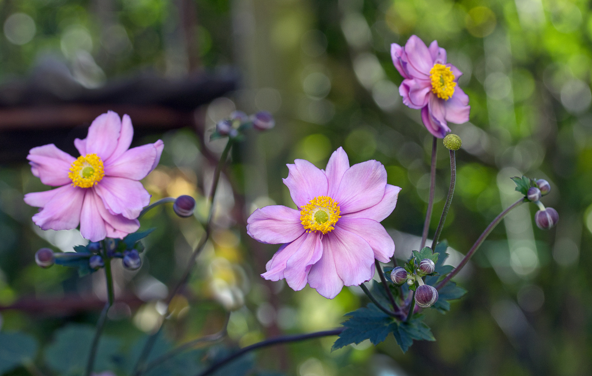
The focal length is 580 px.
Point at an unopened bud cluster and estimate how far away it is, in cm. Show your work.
Position in the image: (243, 124)
Edges: (212, 135), (273, 118)
Span in pixels = sqrt((273 - 212)**2 + (135 - 118)**2) = 63 px
Real span ~ 3.2 cm
Distance = focal length * real span / span in pixels = 580 * 3.2 / 63 = 29.5 cm
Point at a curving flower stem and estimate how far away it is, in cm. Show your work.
Position in the image: (431, 194)
Edges: (423, 247), (436, 136)
Span in pixels = sqrt((436 - 423)**2 + (247 - 136)**2) = 112 px
Real span ~ 4.6 cm
Distance = focal length * real span / span in pixels = 580 * 4.6 / 112 = 23.8 cm
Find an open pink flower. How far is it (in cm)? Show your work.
Position in the image: (328, 224)
Edges: (272, 280), (385, 170)
Span in pixels = sqrt((385 - 272)**2 + (280 - 170)**2) = 158 px
Real span ~ 6.3 cm
Distance = focal length * real span / span in pixels = 580 * 6.3 / 158 = 23.1 cm
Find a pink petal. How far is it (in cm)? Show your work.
Position in the image: (325, 273)
Edges: (324, 235), (327, 298)
Span in pixels = sqrt((327 - 324)**2 + (298 - 235)**2) = 63 px
Real span ~ 2.4 cm
Distance = focal length * real span / span in pixels = 580 * 2.4 / 63 = 22.1 cm
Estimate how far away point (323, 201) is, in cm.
23.3
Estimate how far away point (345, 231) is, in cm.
23.2
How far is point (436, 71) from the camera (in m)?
0.259
